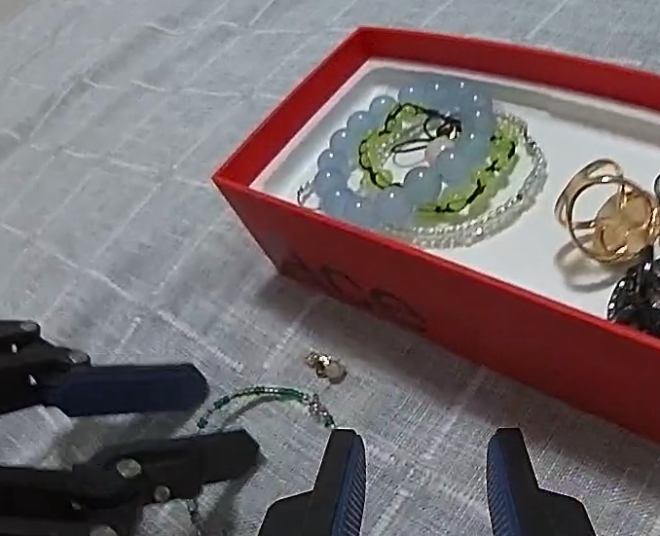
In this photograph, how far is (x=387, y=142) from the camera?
0.705ft

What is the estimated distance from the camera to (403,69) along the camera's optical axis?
0.233m

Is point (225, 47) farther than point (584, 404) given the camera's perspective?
Yes

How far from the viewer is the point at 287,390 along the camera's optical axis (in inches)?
8.27

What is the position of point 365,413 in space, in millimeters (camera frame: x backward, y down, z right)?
(-195, 48, 11)

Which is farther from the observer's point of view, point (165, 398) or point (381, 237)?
point (165, 398)

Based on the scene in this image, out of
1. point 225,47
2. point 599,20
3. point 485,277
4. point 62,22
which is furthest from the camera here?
point 62,22

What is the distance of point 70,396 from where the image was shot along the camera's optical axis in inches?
6.90

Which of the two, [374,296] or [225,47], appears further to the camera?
[225,47]

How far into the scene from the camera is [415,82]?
0.227 metres

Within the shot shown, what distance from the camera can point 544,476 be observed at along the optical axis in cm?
16.0

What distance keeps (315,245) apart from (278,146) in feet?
0.171

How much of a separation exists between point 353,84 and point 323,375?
0.118 metres

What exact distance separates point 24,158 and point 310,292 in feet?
1.050

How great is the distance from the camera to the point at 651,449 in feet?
0.499

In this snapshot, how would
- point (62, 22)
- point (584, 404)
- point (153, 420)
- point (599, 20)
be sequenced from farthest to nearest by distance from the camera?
point (62, 22), point (599, 20), point (153, 420), point (584, 404)

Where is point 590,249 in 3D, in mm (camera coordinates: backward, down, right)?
(-158, -6, 73)

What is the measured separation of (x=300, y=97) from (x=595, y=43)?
16.2 cm

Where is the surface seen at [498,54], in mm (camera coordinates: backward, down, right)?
(-203, -79, 60)

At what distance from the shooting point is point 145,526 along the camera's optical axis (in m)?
0.197

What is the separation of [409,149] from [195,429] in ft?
0.425

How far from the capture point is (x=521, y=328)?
150mm
